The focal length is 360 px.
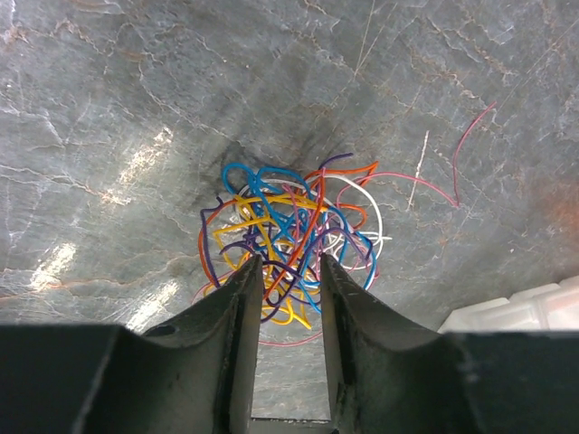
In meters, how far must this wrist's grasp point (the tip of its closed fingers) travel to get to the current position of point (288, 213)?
0.074

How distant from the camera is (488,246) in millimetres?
374

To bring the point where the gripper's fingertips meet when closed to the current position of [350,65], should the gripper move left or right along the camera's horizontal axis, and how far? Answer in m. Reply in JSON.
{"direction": "right", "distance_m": 0.031}

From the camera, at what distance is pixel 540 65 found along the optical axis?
23.3cm

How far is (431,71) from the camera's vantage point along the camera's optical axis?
0.663ft

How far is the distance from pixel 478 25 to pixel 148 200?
203mm

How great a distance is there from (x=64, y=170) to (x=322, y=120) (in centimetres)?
12.8

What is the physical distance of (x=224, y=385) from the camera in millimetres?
66

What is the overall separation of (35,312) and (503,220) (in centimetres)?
38.9

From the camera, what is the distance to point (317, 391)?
0.442 meters

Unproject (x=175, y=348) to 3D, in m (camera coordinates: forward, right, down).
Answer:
(0.043, -0.015, 0.016)

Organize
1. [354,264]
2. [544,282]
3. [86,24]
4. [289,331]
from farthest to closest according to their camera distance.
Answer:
[544,282] > [289,331] > [354,264] > [86,24]

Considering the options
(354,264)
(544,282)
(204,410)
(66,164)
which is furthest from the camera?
(544,282)

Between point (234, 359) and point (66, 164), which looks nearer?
point (234, 359)

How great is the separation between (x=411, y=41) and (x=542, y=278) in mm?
478

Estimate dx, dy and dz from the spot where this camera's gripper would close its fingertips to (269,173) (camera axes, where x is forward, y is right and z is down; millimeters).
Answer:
(54, -13, -45)

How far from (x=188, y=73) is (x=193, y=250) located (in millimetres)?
106

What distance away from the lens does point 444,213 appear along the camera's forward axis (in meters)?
0.300

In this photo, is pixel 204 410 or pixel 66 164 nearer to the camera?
pixel 204 410

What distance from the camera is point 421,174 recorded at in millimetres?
256

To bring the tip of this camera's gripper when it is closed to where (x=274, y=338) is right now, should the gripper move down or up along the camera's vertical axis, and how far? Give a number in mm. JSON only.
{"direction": "down", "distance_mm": 90}

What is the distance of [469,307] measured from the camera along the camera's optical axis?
0.451 metres

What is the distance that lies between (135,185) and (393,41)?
15.0 cm

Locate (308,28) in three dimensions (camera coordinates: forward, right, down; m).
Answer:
(0.160, 0.006, -0.086)

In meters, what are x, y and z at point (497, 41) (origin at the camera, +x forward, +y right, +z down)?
(0.206, 0.119, -0.104)

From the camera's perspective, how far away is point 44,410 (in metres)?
0.029
